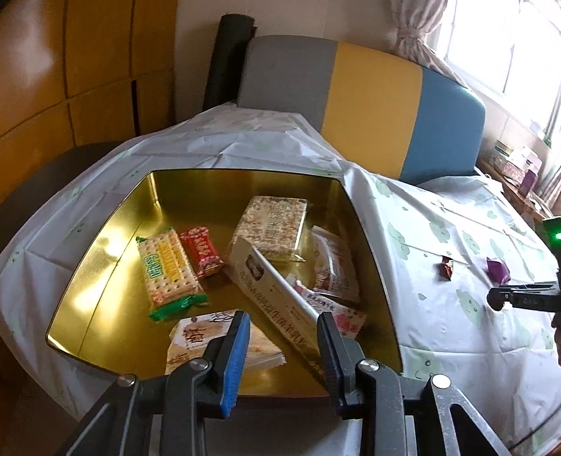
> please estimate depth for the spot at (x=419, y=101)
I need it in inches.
Around 32 inches.
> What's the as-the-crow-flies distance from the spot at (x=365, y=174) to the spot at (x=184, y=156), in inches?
Around 14 inches.
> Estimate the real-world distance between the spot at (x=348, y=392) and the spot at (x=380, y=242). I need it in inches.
Around 10 inches.
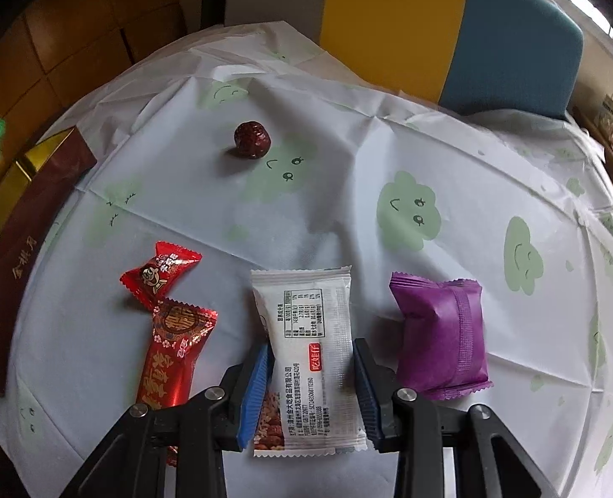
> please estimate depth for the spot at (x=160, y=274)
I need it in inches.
Around 5 inches.
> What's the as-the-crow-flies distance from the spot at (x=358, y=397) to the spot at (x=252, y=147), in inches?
Around 6 inches.
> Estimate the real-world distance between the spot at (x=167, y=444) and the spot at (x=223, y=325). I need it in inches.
Around 3 inches.
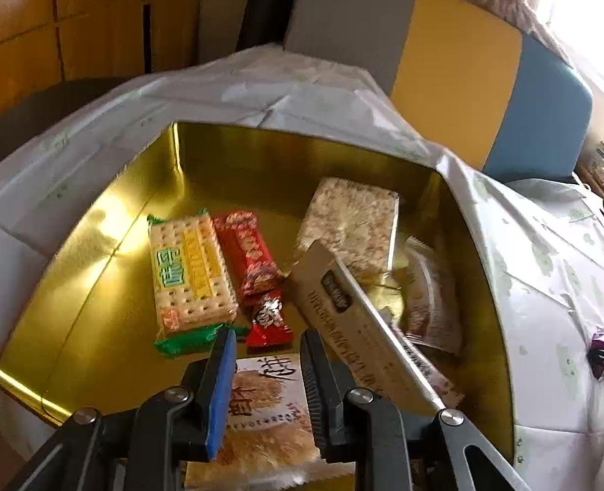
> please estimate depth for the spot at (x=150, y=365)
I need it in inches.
Around 6 inches.
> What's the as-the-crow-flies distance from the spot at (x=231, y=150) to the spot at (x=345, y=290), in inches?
Around 7 inches.
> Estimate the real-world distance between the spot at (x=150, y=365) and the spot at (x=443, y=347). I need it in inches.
Around 8 inches.
